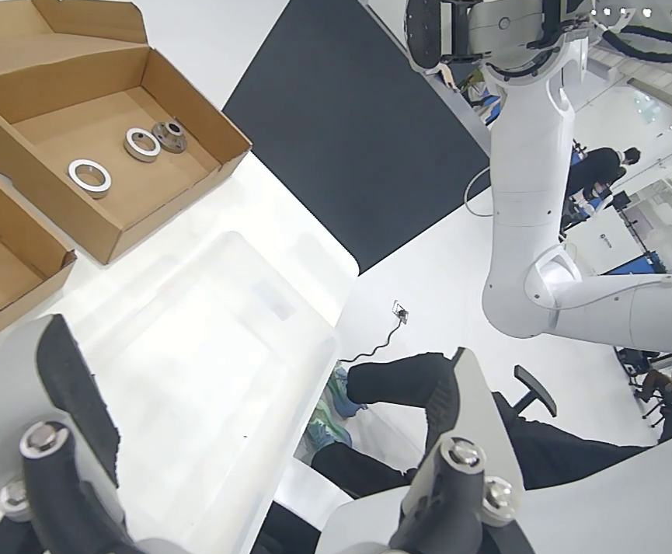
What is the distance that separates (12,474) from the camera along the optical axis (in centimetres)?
6.0

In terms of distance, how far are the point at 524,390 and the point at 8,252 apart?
3553 mm

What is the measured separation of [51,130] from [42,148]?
0.124 feet

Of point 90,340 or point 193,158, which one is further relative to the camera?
point 193,158

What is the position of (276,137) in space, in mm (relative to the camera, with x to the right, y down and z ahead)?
(-193, -447, 1242)

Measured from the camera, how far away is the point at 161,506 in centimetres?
30.0

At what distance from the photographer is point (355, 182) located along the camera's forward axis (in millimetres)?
1246

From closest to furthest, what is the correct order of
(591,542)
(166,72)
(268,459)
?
(591,542), (268,459), (166,72)

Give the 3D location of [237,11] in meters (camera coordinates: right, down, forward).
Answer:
(-0.760, -2.060, 3.005)

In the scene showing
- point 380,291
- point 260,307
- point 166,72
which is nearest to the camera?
point 260,307

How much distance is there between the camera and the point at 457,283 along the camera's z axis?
3382 mm

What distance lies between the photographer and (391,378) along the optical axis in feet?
4.256

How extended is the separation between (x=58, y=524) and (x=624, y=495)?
42.0cm

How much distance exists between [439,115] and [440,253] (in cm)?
243.1

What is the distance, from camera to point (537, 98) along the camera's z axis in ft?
1.536

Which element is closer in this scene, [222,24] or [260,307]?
[260,307]

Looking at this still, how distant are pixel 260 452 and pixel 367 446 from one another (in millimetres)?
1245

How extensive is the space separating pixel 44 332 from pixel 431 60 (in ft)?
1.423

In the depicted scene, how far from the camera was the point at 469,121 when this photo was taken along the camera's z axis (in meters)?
1.191

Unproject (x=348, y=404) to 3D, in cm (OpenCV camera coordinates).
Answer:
(5.5, 50.3, 146.1)

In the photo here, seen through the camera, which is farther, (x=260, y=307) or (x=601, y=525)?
(x=260, y=307)

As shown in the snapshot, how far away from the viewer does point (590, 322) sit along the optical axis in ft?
1.686

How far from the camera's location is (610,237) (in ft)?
20.903
